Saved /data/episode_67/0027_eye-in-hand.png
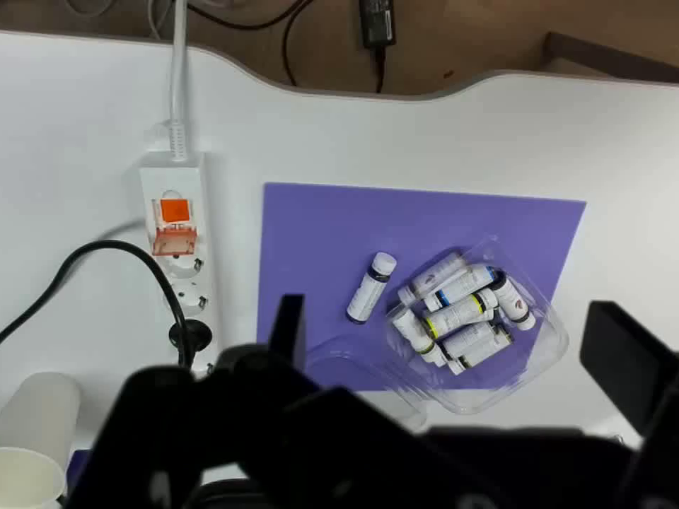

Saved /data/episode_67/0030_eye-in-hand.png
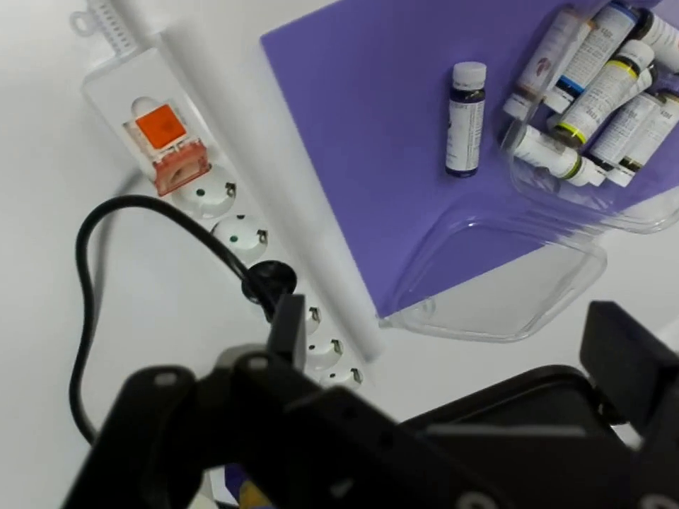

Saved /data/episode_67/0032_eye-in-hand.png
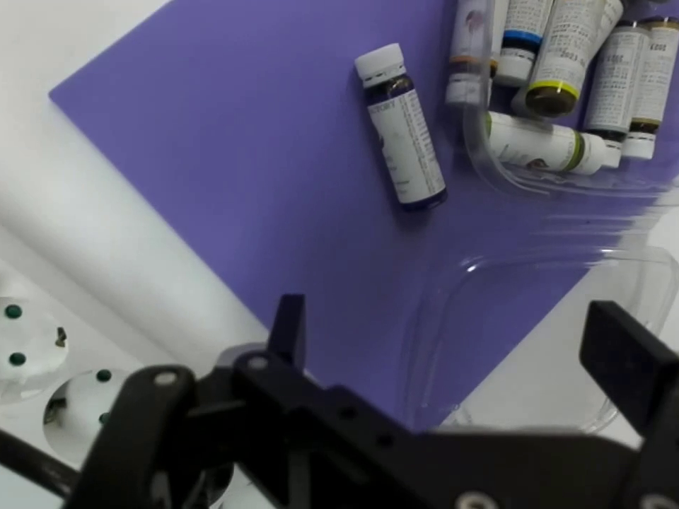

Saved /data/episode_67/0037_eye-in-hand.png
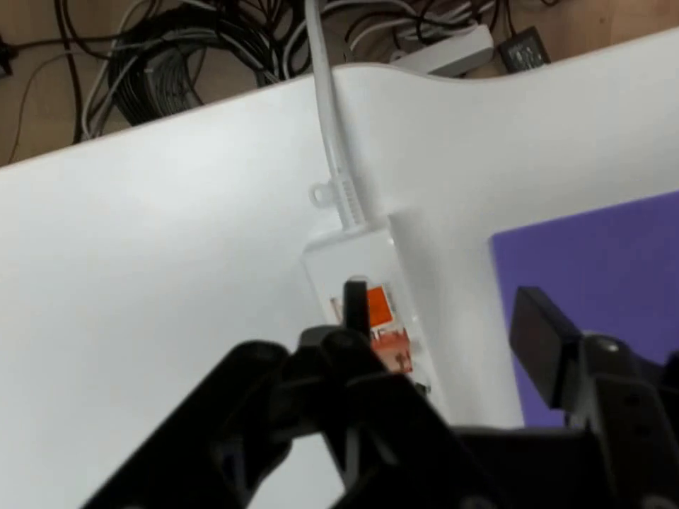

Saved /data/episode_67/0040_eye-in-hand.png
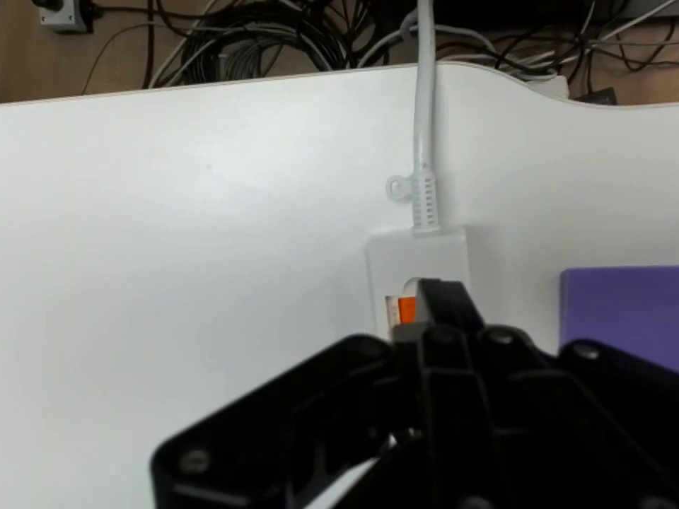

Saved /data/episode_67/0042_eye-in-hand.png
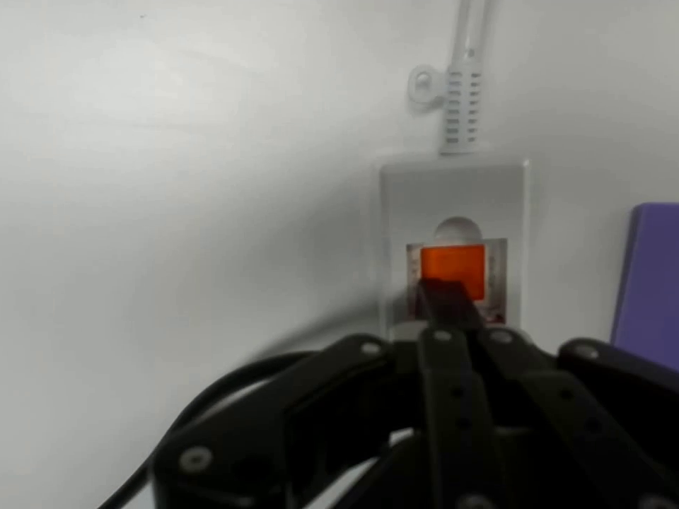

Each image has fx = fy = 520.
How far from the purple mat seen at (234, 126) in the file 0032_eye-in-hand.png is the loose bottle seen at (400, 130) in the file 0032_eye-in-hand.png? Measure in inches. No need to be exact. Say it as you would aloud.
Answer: Three inches.
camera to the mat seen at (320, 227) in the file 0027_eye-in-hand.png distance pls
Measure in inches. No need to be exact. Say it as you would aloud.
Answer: Twenty inches.
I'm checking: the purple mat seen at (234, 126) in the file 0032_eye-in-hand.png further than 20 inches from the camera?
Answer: No.
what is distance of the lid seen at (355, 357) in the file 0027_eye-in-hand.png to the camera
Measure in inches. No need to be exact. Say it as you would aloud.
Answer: Twenty-three inches.
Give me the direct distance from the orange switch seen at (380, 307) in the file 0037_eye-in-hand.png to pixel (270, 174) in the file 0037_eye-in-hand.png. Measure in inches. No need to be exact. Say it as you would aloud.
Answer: Four inches.
